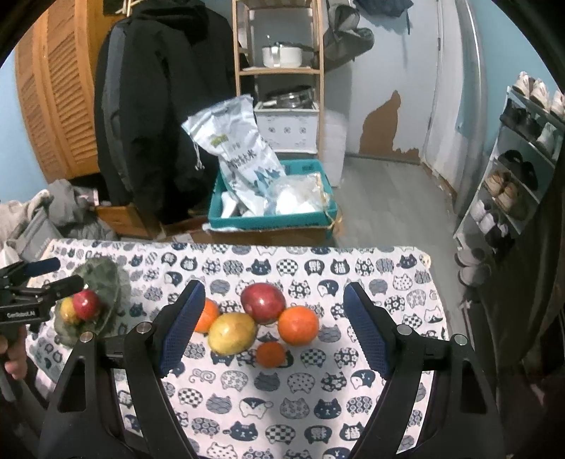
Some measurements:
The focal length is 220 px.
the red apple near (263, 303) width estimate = 7.0 cm.
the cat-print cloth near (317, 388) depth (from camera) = 26.6 cm.
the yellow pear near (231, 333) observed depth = 28.4 cm.
